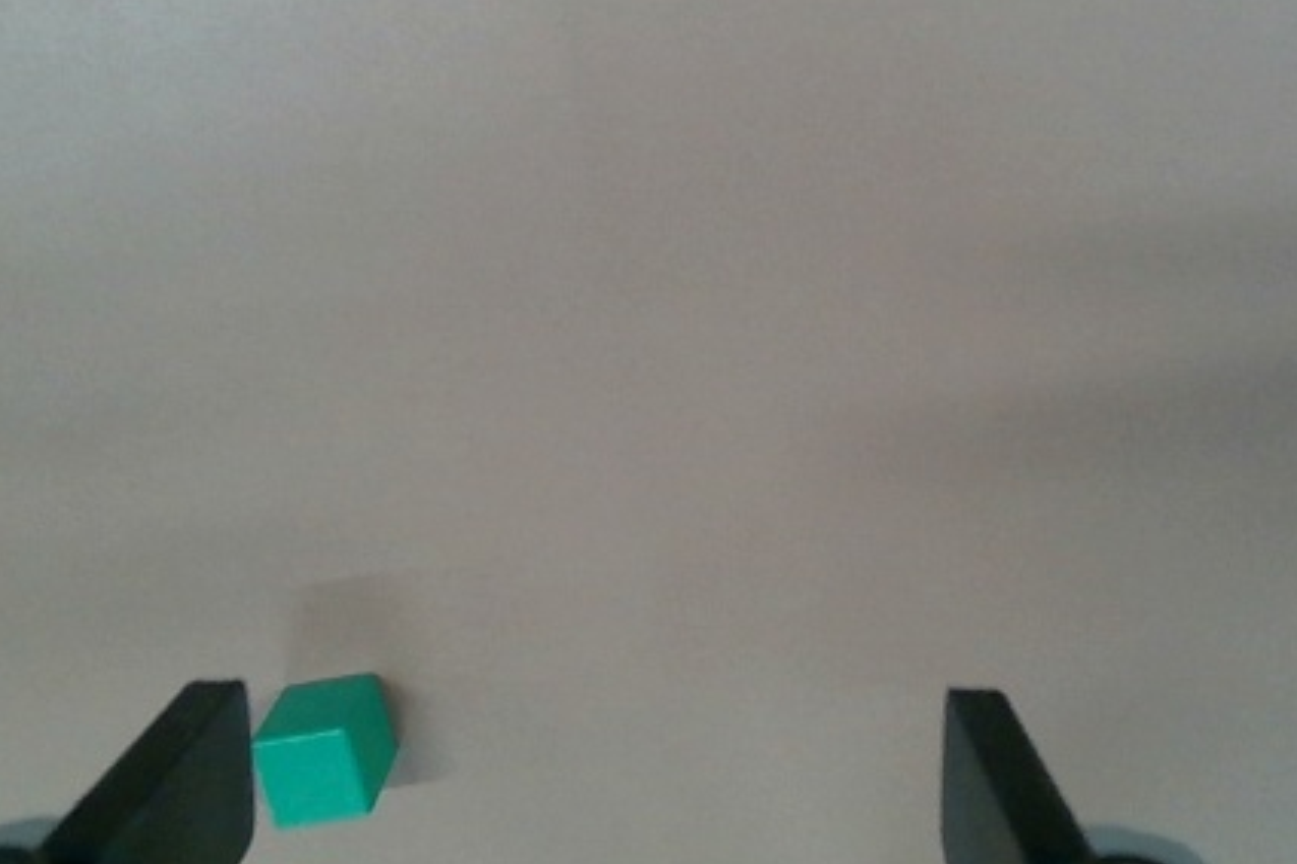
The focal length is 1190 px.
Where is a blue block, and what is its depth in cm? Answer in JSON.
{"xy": [325, 743], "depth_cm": 55.2}
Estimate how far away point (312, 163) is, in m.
0.539
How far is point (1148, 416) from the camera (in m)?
0.556
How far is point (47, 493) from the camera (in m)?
0.579
